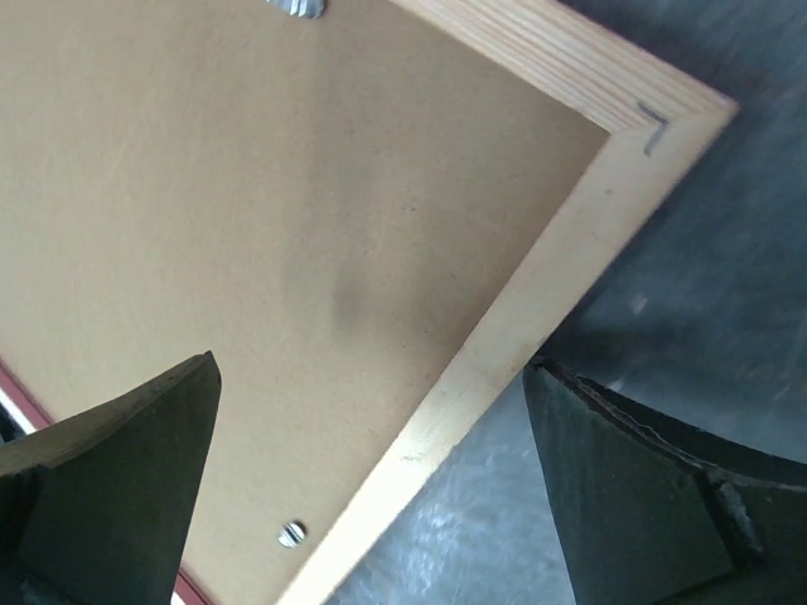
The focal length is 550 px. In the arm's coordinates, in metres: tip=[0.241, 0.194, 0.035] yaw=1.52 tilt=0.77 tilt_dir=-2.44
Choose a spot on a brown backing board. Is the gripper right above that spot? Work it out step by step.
Brown backing board: at (183, 177)
Going straight down, the gripper lands at: (413, 335)
Gap right in the image ≈ -0.099 m
Gap up in the image ≈ 0.042 m
Image right, in the arm's axes = (cos(yaw), sin(yaw)) = (cos(1.52), sin(1.52)) = (0.051, 0.999)
Image up, in the arm's axes = (-sin(yaw), cos(yaw)) = (-0.999, 0.051)
Move = gap right × image right + gap up × image up = -0.099 × (0.051, 0.999) + 0.042 × (-0.999, 0.051) = (-0.047, -0.097) m
Goal = tip + move = (0.241, 0.194) + (-0.047, -0.097) = (0.194, 0.097) m
Distance to move = √((-0.047)² + (-0.097)²) = 0.108 m
Lined up (within 0.02 m)? 0.108 ≥ 0.02, so no
